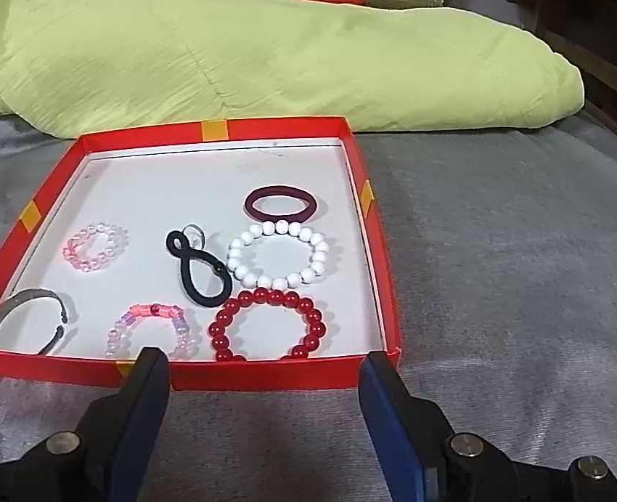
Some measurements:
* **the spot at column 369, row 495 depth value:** 185 mm
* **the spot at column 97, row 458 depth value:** 69 mm
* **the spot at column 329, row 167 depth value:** 391 mm
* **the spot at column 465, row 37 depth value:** 433 mm
